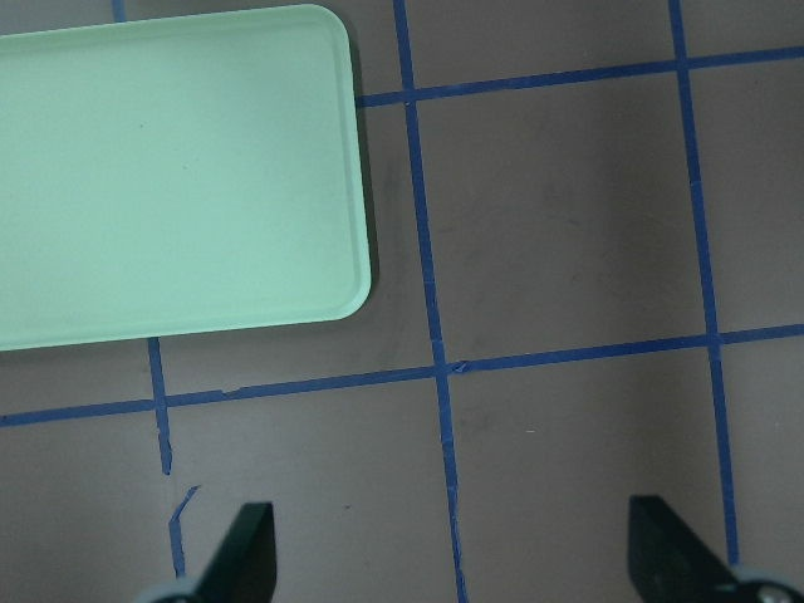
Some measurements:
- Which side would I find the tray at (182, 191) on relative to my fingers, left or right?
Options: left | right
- left
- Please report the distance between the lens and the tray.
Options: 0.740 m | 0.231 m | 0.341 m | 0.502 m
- 0.502 m
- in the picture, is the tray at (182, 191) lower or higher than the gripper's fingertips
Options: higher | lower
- higher
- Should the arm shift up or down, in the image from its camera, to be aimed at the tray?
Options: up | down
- up
